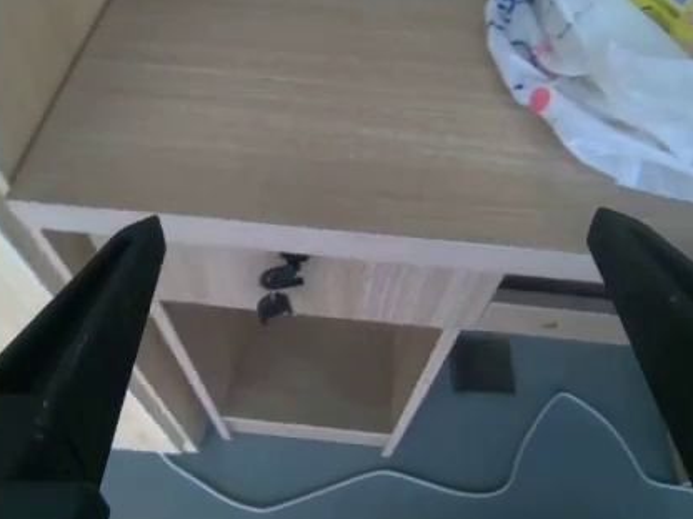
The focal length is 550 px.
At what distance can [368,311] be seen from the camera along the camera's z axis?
42.2 centimetres

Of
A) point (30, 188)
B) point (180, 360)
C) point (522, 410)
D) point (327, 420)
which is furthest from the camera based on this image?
point (522, 410)

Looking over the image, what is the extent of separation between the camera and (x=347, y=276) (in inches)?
14.95

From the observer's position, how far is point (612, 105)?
0.340 meters

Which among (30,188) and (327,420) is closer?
(30,188)

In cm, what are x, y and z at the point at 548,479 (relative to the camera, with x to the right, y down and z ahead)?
(33.1, 36.2, 90.2)

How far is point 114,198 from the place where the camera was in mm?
309

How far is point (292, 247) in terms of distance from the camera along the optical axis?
0.316 m

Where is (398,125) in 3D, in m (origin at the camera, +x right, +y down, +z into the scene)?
(0.034, -0.087, 0.354)

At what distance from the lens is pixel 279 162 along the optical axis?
1.084 ft

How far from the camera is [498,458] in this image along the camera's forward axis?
915 millimetres

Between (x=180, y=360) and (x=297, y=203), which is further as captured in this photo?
(x=180, y=360)

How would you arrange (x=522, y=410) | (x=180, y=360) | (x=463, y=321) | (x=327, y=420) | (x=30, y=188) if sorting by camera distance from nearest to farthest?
(x=30, y=188) → (x=463, y=321) → (x=180, y=360) → (x=327, y=420) → (x=522, y=410)

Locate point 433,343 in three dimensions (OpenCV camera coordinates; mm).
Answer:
(84, 81, 528)

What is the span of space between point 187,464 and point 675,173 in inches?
31.50

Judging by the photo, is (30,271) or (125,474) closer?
(30,271)

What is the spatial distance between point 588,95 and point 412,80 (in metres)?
0.115

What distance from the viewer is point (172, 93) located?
358mm

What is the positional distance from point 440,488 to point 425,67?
0.712 m

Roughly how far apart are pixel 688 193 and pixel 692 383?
0.949 feet

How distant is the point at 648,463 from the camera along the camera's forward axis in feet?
3.050

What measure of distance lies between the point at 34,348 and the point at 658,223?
0.338 metres

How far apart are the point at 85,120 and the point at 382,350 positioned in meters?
0.604
